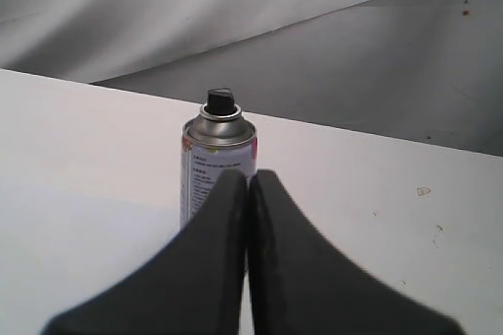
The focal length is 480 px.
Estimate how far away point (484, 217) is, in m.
0.528
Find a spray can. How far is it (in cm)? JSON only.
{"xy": [218, 138], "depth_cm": 34.8}
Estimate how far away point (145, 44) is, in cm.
103.6
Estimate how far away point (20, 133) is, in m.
0.643
